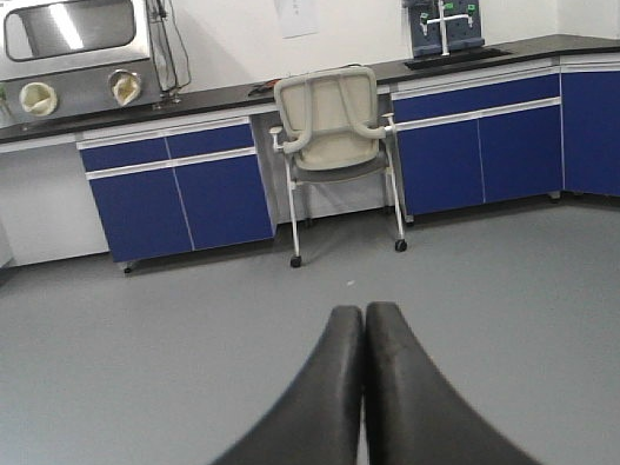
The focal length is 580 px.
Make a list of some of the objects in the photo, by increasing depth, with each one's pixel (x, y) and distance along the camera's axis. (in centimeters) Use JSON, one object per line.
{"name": "beige office chair", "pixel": [330, 132], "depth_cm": 247.5}
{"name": "blue cabinet", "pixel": [179, 190], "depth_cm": 269.6}
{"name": "blue cabinet", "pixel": [441, 164], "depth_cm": 275.6}
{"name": "blue cabinet", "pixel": [521, 157], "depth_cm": 277.4}
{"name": "black sink", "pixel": [480, 53], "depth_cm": 298.6}

